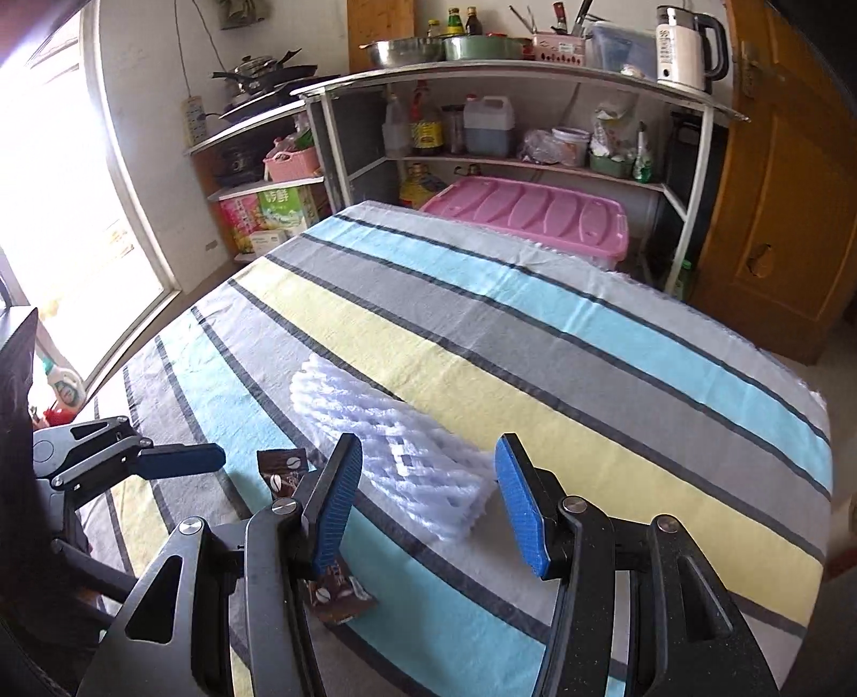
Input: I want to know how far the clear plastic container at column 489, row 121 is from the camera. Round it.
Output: 83 cm
